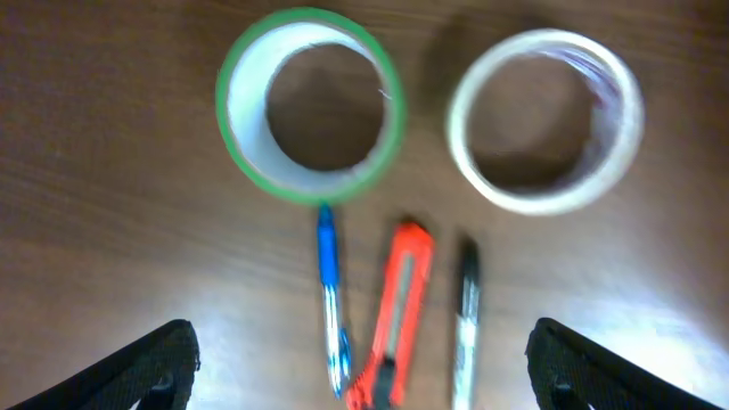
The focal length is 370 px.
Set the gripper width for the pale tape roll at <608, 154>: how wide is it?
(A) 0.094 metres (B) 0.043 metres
A

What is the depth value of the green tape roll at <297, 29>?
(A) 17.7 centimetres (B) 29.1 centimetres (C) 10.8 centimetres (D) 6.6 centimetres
A

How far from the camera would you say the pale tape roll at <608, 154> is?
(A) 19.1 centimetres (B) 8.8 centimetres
A

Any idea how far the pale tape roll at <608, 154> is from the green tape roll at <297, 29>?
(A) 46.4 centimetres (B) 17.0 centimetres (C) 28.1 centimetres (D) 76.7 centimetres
B

